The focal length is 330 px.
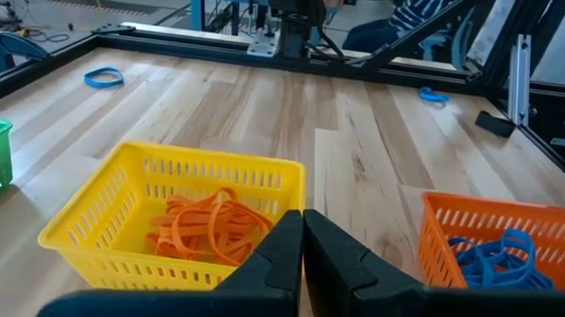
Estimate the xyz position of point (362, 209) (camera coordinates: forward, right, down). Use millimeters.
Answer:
(314, 77, 49)

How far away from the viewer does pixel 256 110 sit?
46.0 centimetres

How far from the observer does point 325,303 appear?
0.076 m

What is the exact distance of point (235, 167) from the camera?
266 mm

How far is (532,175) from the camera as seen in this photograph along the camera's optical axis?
1.304 feet

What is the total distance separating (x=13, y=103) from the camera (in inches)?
15.87

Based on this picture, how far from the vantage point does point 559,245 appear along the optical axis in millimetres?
262

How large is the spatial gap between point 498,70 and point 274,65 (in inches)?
15.30

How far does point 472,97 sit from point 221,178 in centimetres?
51.9

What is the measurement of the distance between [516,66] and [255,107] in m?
0.432

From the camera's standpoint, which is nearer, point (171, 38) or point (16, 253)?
point (16, 253)

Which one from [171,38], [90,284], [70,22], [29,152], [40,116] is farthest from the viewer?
[70,22]

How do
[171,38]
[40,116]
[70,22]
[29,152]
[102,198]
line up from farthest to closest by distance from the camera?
[70,22], [171,38], [40,116], [29,152], [102,198]

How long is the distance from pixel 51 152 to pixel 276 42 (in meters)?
0.455

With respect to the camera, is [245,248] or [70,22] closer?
[245,248]

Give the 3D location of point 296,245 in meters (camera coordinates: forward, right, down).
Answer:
(0.077, 0.003, 0.021)

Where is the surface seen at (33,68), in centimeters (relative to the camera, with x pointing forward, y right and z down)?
(46.4, -36.1, -13.1)

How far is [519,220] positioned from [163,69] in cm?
52.3

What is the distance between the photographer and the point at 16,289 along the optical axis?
8.20 inches

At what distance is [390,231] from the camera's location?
0.294 m

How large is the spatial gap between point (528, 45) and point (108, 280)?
0.662 m

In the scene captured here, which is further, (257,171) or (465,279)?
(257,171)

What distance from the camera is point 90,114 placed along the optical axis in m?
0.402
